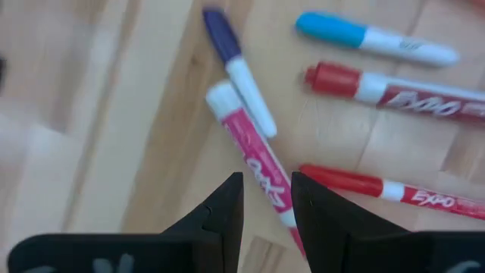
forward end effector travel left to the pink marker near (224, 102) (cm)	4.2
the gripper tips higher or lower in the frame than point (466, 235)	higher
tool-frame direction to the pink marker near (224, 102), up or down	up
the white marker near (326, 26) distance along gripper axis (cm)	5.4
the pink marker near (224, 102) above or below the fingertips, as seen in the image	above
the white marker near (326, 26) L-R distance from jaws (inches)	right by 1.4
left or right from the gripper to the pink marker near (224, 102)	left
